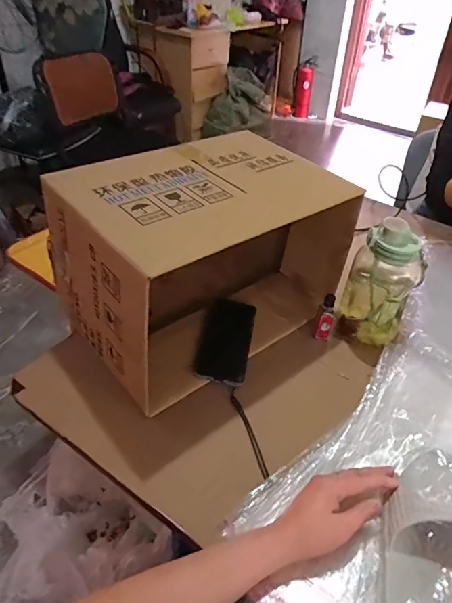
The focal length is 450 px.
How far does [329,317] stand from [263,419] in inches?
7.93

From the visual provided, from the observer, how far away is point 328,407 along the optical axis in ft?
2.265

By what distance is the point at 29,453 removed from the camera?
1343 mm

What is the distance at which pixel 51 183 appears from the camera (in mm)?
593

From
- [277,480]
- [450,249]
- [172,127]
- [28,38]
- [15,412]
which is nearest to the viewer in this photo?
[277,480]

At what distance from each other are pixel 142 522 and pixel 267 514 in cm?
65.3

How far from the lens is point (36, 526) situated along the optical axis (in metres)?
1.076

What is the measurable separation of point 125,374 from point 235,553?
0.272 meters

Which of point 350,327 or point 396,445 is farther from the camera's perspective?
point 350,327

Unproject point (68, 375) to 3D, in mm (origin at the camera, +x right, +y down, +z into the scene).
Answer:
(-236, 110, 681)

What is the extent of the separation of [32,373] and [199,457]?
11.03 inches

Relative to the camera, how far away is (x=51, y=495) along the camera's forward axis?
117.1 cm

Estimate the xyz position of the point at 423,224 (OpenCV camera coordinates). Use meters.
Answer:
(0.496, -0.194, 1.095)

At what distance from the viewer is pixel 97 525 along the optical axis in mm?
1111

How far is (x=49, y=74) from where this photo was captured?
159.8 centimetres

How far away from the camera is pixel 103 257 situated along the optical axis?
0.547 metres

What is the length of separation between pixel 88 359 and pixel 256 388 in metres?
0.258

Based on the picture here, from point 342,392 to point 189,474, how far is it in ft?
0.893

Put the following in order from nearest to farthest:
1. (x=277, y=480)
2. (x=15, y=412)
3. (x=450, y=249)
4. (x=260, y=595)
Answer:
(x=260, y=595)
(x=277, y=480)
(x=450, y=249)
(x=15, y=412)

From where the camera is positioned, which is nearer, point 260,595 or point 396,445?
point 260,595

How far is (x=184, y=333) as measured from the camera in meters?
0.719

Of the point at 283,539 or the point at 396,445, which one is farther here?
the point at 396,445

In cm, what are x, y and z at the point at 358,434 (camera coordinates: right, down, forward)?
(17.7, 17.7, 59.2)
